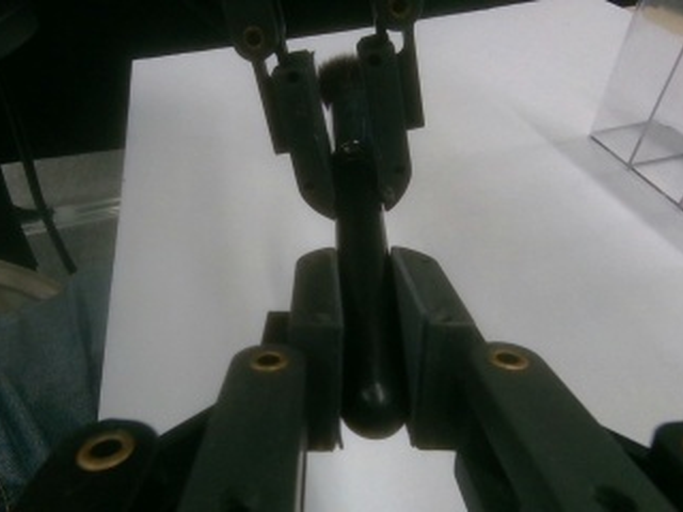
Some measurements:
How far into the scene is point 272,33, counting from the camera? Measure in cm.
It's about 10.5 centimetres away.
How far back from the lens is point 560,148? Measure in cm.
31.6 centimetres.
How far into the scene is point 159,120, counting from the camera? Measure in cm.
Roughly 36.0 centimetres from the viewpoint.
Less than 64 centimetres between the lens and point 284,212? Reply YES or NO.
YES
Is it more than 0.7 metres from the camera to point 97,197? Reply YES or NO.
YES
